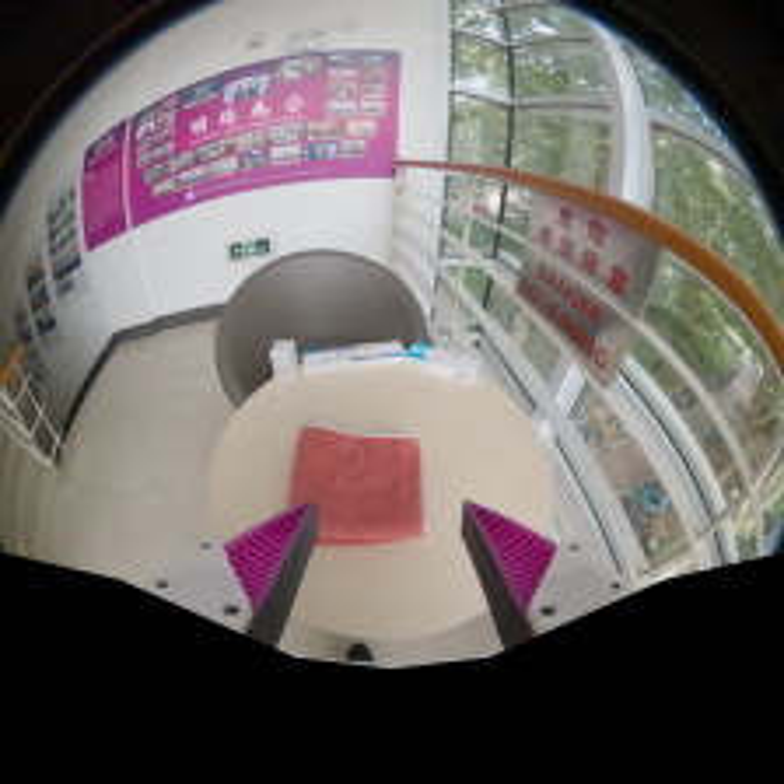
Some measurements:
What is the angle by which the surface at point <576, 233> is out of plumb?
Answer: around 0°
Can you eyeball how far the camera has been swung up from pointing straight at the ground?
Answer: around 45°
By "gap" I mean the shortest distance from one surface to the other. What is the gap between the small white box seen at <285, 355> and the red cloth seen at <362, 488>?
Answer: around 0.175 metres
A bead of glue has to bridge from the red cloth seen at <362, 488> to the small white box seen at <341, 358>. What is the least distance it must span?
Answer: around 0.191 metres
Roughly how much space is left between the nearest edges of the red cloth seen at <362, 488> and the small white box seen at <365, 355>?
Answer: around 0.206 metres
